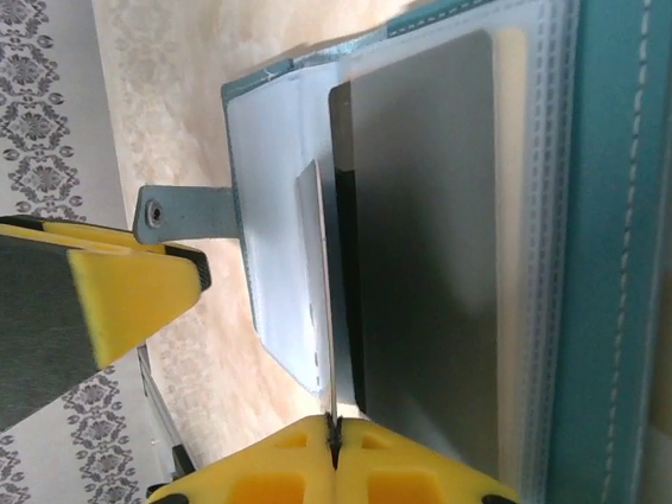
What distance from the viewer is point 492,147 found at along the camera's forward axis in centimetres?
7.5

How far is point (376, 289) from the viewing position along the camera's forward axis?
4.26 inches

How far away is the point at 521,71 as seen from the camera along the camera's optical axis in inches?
2.70

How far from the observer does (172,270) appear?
0.151 metres

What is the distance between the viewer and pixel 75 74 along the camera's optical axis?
1.768 feet

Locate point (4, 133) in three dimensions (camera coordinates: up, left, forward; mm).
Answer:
(132, 369, 517)

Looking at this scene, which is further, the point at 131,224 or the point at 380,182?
the point at 131,224

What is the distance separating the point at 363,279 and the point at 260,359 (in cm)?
12.7

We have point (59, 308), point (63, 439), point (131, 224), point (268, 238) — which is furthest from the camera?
point (63, 439)

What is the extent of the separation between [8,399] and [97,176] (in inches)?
19.95

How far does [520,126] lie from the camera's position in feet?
0.230

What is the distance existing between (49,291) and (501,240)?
120 millimetres

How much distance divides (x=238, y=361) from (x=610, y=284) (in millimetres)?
215

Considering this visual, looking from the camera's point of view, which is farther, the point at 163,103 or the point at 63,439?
the point at 63,439

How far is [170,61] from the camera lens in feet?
0.855

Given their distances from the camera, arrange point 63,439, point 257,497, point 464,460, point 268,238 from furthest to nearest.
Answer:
1. point 63,439
2. point 268,238
3. point 464,460
4. point 257,497

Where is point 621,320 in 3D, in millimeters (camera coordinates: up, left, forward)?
(-10, -42, 68)

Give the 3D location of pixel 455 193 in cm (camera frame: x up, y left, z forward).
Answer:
(1.0, -2.1, 8.4)

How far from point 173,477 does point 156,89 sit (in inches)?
16.43

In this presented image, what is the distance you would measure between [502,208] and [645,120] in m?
0.022

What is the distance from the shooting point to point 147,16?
0.933 feet

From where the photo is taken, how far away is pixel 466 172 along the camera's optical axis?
81mm
